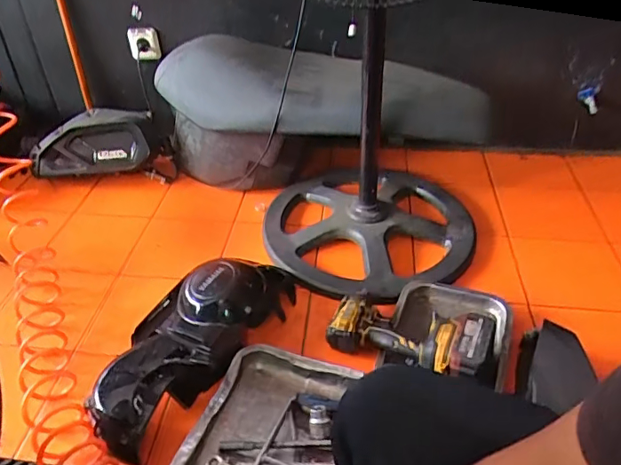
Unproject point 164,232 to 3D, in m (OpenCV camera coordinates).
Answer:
(-0.346, 0.001, 1.201)

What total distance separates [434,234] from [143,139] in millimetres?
752

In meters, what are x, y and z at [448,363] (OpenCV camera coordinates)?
(0.204, 0.195, 0.780)

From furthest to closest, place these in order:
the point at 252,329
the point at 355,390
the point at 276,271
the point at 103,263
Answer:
1. the point at 103,263
2. the point at 276,271
3. the point at 252,329
4. the point at 355,390

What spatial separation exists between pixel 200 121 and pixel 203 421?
72.3 cm

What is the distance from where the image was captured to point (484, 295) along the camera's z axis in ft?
3.178

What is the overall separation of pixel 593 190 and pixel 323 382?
0.968 meters

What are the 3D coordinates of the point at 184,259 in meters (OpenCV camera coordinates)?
(-0.298, 0.064, 1.199)

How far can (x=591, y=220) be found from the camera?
1.465 meters

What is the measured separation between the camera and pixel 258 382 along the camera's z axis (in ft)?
2.741

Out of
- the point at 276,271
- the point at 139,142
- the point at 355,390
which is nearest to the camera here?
the point at 355,390

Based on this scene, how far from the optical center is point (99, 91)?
1522mm

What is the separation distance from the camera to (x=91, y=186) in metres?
1.356

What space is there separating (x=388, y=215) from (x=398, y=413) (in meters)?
0.712

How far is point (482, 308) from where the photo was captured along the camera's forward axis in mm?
948

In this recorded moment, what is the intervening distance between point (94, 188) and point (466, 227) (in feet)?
3.129

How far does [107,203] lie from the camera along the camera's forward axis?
1.396 m

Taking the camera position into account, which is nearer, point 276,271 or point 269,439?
point 269,439

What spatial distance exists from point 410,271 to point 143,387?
2.165 feet

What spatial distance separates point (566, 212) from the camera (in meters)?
1.424

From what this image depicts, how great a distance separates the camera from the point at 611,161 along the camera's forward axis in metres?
1.389

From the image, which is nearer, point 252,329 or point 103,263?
point 252,329

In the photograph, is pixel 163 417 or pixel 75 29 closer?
pixel 163 417
